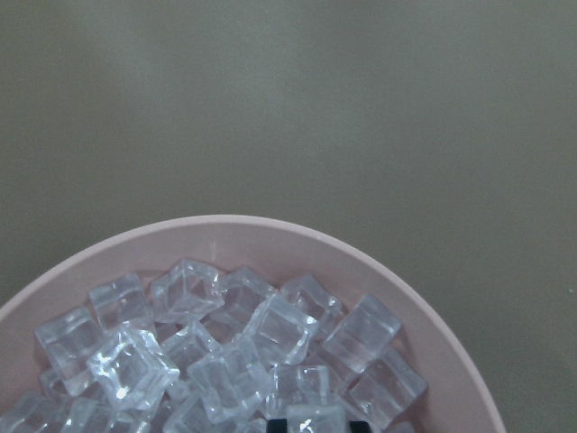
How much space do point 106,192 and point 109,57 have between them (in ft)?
0.36

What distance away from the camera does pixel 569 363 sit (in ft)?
0.84

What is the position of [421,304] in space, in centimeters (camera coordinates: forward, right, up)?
(16.1, 5.1, -3.3)

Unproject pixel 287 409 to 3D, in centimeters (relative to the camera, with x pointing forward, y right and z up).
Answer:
(16.5, -0.1, -7.5)

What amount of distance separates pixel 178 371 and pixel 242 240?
58 millimetres

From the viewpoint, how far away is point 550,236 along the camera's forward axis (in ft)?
0.94

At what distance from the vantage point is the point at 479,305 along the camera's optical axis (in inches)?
10.45

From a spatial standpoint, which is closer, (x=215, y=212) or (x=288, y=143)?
(x=215, y=212)

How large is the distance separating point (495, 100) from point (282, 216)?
0.19 meters

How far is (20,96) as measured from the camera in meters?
0.29

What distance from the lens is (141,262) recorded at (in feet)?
0.57

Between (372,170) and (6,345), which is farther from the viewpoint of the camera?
(372,170)

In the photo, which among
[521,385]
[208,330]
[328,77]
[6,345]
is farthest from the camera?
[328,77]

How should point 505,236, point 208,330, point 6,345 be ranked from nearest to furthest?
point 6,345 → point 208,330 → point 505,236

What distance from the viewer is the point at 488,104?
1.059ft

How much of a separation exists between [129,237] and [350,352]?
102mm

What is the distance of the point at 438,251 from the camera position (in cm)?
27.6

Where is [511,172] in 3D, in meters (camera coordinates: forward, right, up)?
(0.303, 0.161, 0.033)

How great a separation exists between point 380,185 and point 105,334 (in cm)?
19.5

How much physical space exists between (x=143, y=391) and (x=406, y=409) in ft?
0.36

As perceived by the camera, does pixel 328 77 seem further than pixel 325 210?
Yes

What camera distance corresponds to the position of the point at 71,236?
25.7cm

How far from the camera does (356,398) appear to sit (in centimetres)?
18.1
